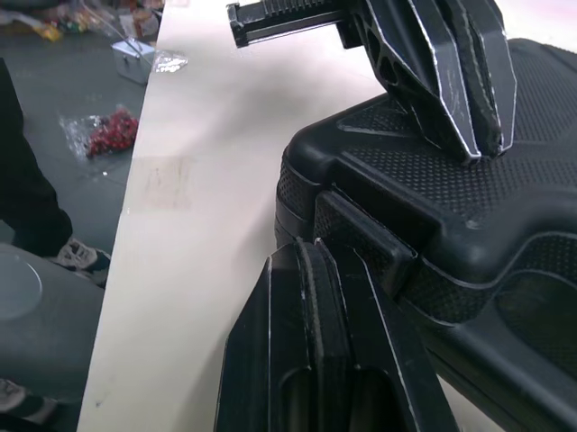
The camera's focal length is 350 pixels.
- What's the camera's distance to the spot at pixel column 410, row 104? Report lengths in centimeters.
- Approximately 9.9 centimeters
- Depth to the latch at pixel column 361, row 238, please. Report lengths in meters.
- Approximately 0.088 meters
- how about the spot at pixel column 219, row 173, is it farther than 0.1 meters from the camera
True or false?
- True
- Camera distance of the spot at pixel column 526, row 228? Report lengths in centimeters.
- Approximately 8.2 centimeters
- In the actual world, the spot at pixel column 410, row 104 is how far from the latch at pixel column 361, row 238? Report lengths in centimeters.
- Approximately 4.1 centimeters
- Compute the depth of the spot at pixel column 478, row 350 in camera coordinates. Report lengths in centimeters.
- Approximately 8.2 centimeters
